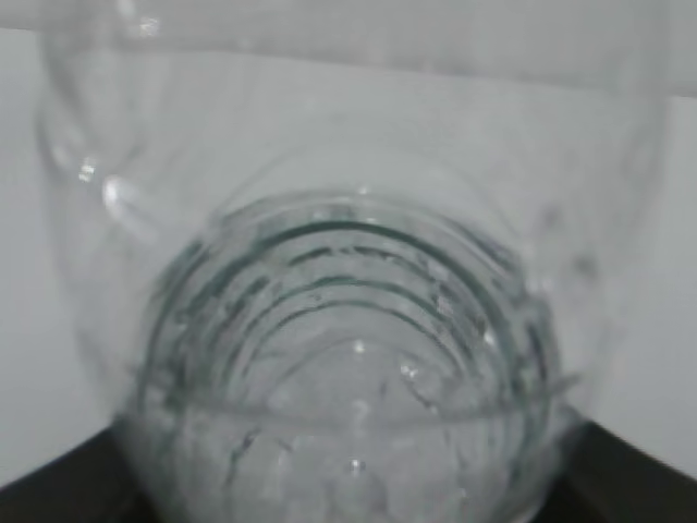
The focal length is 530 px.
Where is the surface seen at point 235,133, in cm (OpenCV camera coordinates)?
(-8.1, -7.7, 37.8)

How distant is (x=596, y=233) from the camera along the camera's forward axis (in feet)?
0.989

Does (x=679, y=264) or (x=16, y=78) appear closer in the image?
(x=679, y=264)

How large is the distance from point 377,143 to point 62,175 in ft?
0.668

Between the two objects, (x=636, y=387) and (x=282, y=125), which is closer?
(x=636, y=387)

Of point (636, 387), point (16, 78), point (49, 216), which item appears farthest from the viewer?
point (16, 78)

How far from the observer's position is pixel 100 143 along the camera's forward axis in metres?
0.366

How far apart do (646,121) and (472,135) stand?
0.131m

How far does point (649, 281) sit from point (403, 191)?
0.142 m

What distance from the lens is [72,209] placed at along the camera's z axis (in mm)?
314

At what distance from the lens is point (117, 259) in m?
0.284

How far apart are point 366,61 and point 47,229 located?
0.276m

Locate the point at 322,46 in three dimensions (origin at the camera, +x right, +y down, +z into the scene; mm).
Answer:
(-24, -164, 449)

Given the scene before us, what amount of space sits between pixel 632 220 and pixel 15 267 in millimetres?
336

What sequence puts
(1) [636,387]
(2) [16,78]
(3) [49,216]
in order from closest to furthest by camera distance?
(1) [636,387] → (3) [49,216] → (2) [16,78]

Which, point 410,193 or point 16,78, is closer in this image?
point 410,193

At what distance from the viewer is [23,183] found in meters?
0.332

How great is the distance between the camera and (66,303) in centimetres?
25.9

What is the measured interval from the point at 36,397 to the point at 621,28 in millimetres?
451

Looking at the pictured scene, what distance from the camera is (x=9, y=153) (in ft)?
1.172

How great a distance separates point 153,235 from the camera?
29.9 centimetres

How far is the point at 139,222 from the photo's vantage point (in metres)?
0.308

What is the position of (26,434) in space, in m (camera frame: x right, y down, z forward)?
(-0.125, 0.074, 0.207)
